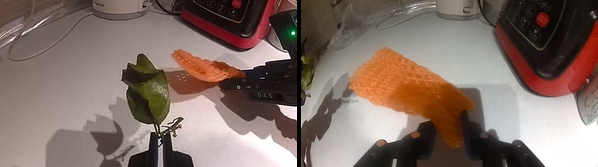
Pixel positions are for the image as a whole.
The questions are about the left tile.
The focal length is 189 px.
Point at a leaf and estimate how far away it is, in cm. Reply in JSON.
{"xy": [149, 95], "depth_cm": 13.0}
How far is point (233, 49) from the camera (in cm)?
37.9
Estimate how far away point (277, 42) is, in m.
0.41
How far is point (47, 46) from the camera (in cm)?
31.8
